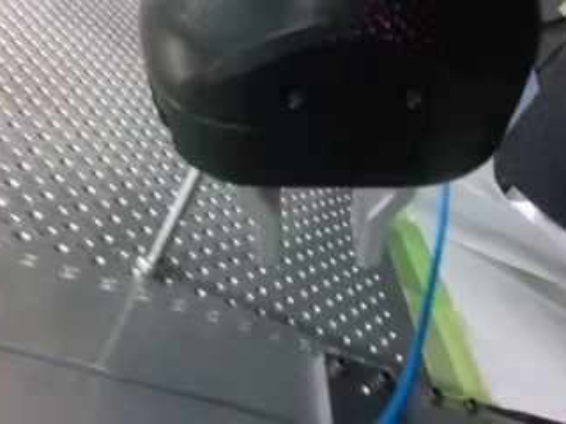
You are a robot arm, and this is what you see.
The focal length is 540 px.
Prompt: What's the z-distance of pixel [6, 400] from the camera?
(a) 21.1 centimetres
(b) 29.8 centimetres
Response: (a)

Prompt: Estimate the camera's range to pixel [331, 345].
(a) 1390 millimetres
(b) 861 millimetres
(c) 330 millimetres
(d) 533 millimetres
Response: (c)

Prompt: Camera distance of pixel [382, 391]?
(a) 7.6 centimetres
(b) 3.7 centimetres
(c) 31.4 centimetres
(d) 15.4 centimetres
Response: (c)

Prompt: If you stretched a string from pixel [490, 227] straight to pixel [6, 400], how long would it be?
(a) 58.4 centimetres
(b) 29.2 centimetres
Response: (a)

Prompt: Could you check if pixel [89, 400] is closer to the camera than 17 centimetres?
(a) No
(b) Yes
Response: (a)

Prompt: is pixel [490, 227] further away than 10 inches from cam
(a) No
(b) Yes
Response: (b)

